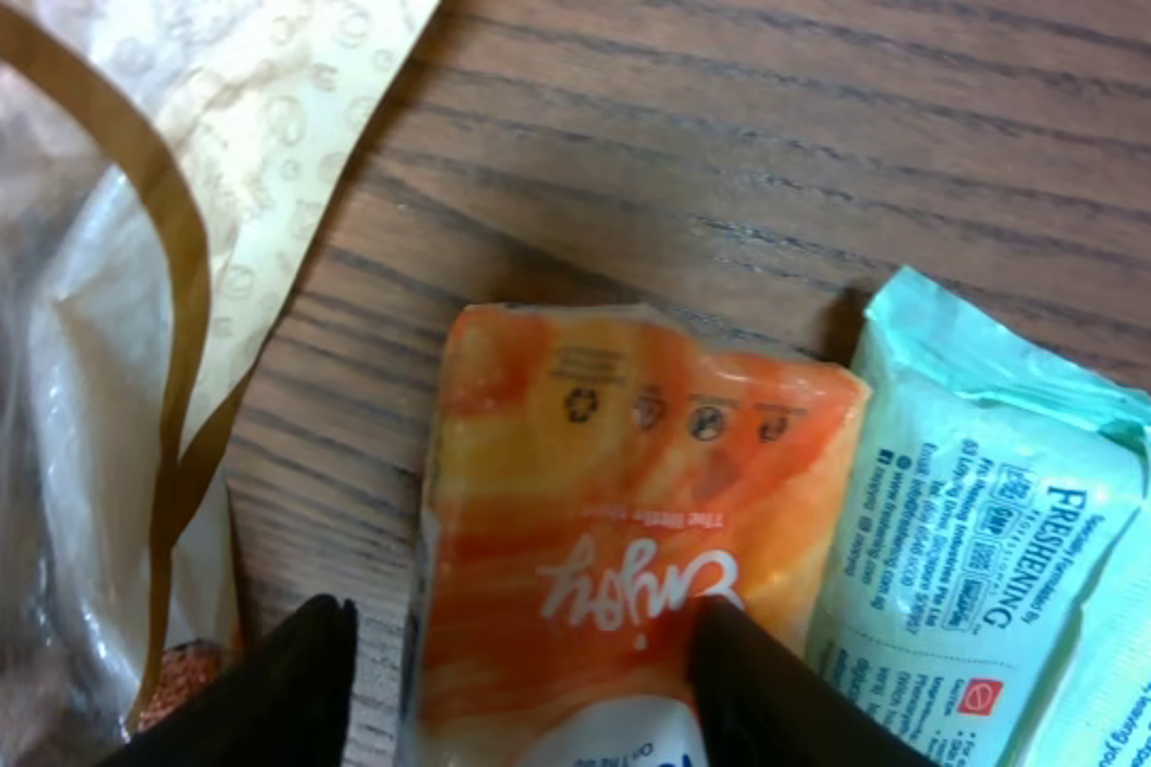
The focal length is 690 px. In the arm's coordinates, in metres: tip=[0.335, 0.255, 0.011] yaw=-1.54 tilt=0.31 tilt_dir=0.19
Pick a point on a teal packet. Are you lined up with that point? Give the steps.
Teal packet: at (1015, 621)
Going straight down, the gripper lands at: (526, 634)
Offset right in the picture ≈ 0.062 m
Offset up in the picture ≈ 0.006 m
Picture right, in the arm's axes = (cos(yaw), sin(yaw)) = (cos(-1.54), sin(-1.54)) = (0.031, -1.000)
Picture up, in the arm's axes = (-sin(yaw), cos(yaw)) = (1.000, 0.031)
Move = offset right * picture right + offset up * picture up = 0.062 * (0.031, -1.000) + 0.006 * (1.000, 0.031) = (0.008, -0.062) m
New position = tip + move = (0.335, 0.255) + (0.008, -0.062) = (0.343, 0.193) m
Length of the move = sqrt(0.008^2 + (-0.062)^2) = 0.063 m
Lined up (within 0.02 m)? 0.063 >= 0.02, so no
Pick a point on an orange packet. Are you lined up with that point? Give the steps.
Orange packet: at (636, 476)
Going straight down, the gripper lands at: (526, 634)
Offset right in the picture ≈ 0.014 m
Offset up in the picture ≈ 0.025 m
Picture right, in the arm's axes = (cos(yaw), sin(yaw)) = (cos(-1.54), sin(-1.54)) = (0.031, -1.000)
Picture up, in the arm's axes = (-sin(yaw), cos(yaw)) = (1.000, 0.031)
Move = offset right * picture right + offset up * picture up = 0.014 * (0.031, -1.000) + 0.025 * (1.000, 0.031) = (0.025, -0.013) m
New position = tip + move = (0.335, 0.255) + (0.025, -0.013) = (0.360, 0.242) m
Length of the move = sqrt(0.025^2 + (-0.013)^2) = 0.028 m
Lined up (within 0.02 m)? 0.028 >= 0.02, so no
